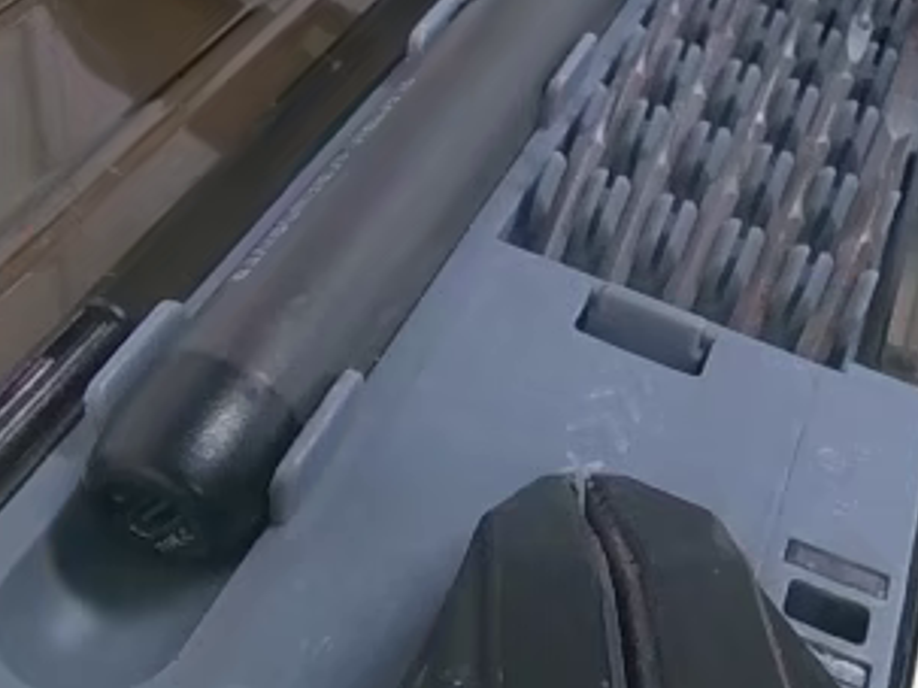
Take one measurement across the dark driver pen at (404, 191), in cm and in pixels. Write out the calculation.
True size ~ 1.6 cm
Edges: (340, 147), (462, 232)
Apparent size = sqrt((462 - 340)**2 + (232 - 147)**2) = 149 px
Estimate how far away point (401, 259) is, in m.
0.121
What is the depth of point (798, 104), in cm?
15.8
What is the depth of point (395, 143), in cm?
12.9
